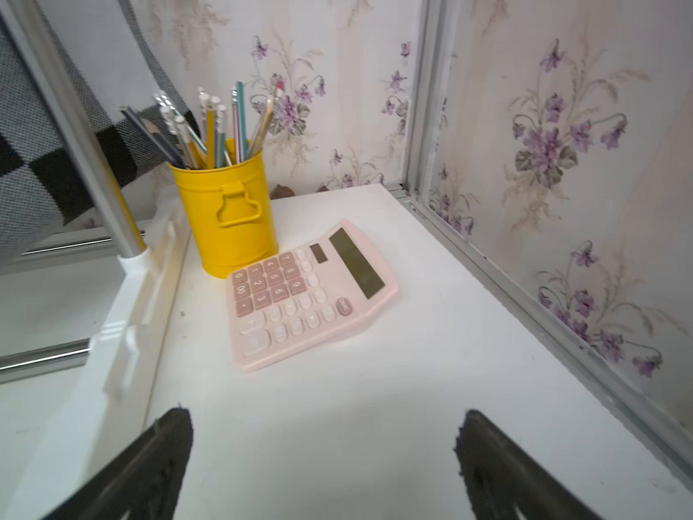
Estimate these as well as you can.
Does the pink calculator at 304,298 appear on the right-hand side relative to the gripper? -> No
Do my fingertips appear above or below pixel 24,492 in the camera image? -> Above
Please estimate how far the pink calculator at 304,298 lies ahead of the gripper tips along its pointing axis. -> About 153 mm
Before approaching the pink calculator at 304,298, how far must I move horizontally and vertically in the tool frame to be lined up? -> 14 mm left; 57 mm down
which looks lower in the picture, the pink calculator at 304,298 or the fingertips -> The fingertips
